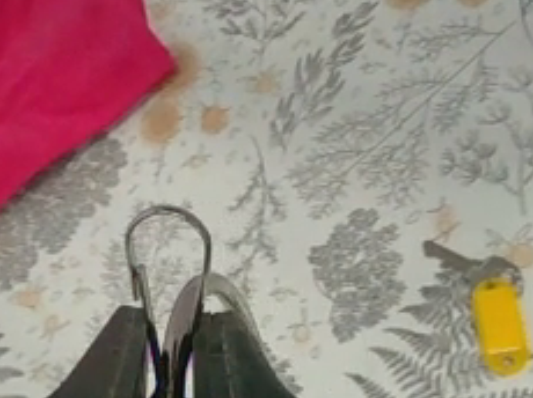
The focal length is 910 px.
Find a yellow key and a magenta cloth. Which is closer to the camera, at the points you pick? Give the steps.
Yellow key: pixel (494, 297), depth: about 44.7 cm
Magenta cloth: pixel (40, 52), depth: about 64.5 cm
Comparison: 44.7 < 64.5
Closer to the camera: yellow key
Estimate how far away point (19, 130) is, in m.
0.623
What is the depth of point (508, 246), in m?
0.461
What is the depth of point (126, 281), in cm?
55.9
